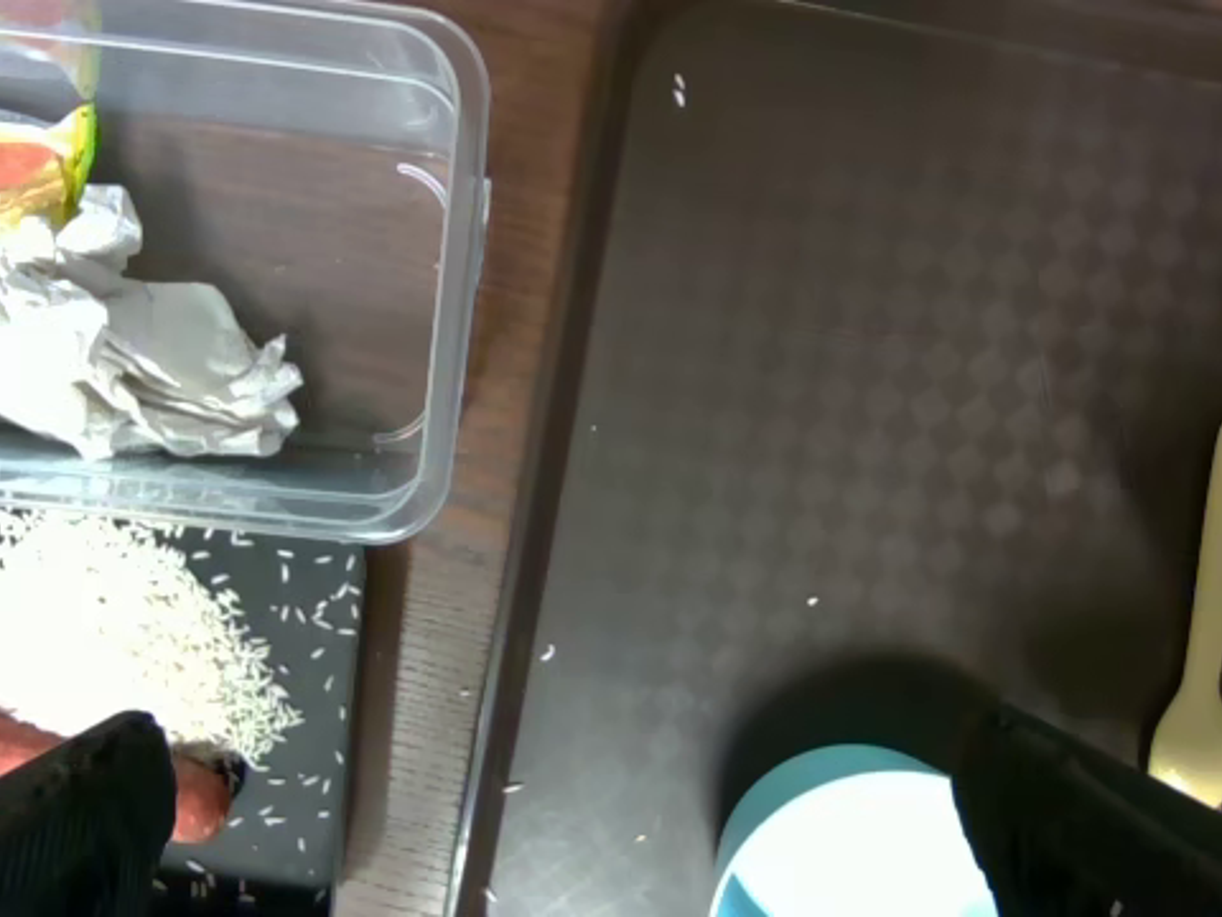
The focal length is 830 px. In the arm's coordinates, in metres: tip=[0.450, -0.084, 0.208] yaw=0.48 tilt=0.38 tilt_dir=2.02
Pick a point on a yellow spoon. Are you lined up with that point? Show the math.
Yellow spoon: pixel (1192, 752)
Going straight down, the gripper lands at: (546, 507)
Error right in the image ≈ 0.242 m
Error up in the image ≈ -0.090 m
Image right, in the arm's axes = (cos(yaw), sin(yaw)) = (cos(0.48), sin(0.48)) = (0.887, 0.462)
Image up, in the arm's axes = (-sin(yaw), cos(yaw)) = (-0.462, 0.887)
Move = error right × image right + error up × image up = 0.242 × (0.887, 0.462) + (-0.090) × (-0.462, 0.887) = (0.256, 0.032) m
Target = tip + move = (0.450, -0.084) + (0.256, 0.032) = (0.706, -0.052) m
Distance to move = √(0.256² + 0.032²) = 0.258 m
Lined up (within 0.02 m)? 0.258 ≥ 0.02, so no
